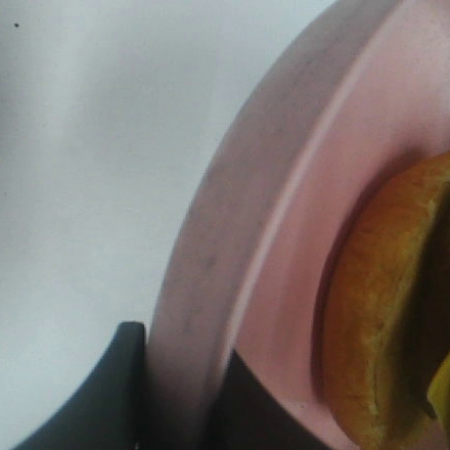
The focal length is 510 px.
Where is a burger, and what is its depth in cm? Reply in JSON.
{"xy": [397, 306], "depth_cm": 14.3}
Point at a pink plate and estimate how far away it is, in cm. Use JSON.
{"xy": [218, 236], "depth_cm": 8.2}
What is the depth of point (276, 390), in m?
0.148
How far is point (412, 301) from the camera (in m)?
0.146
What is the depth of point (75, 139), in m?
0.239
